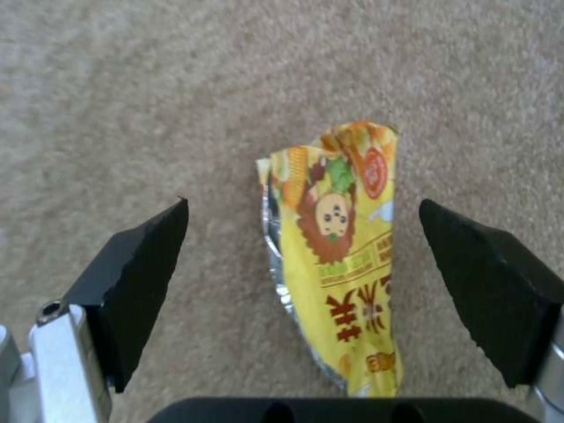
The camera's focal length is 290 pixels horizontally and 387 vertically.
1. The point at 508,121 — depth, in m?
Approx. 0.165 meters.
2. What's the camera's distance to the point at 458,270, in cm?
Approx. 9.7 centimeters.
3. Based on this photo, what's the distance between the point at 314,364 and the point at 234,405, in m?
Approx. 0.097 meters.
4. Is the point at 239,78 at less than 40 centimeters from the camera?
Yes.
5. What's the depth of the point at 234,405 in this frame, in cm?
Approx. 4.9 centimeters.
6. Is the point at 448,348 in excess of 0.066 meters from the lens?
Yes.
